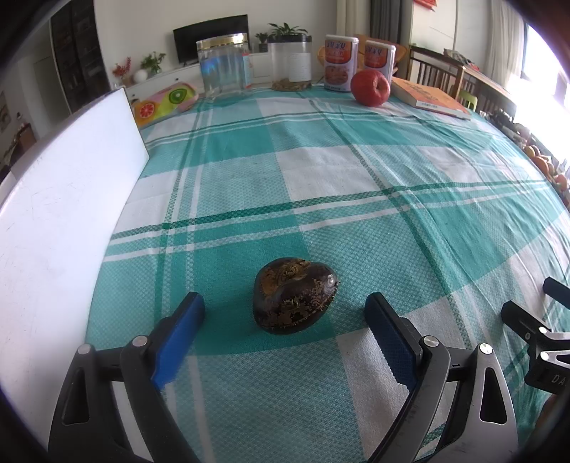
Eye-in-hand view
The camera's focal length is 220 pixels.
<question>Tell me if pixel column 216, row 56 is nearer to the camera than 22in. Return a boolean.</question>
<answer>True</answer>
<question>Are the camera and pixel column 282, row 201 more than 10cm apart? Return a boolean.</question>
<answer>True</answer>
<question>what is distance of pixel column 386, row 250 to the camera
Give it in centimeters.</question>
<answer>It's roughly 14cm from the lens.</answer>
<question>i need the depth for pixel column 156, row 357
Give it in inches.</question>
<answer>It's roughly 2in from the lens.</answer>
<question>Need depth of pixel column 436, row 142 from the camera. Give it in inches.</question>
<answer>I'd say 9in.</answer>
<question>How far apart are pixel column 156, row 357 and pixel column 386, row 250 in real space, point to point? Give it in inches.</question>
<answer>About 6in apart.</answer>
